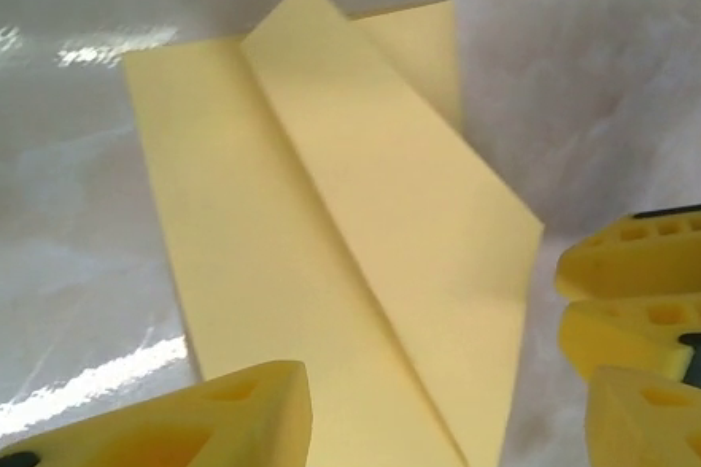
Gripper needs to go left or right to reach the paper seen at (367, 254)? -> left
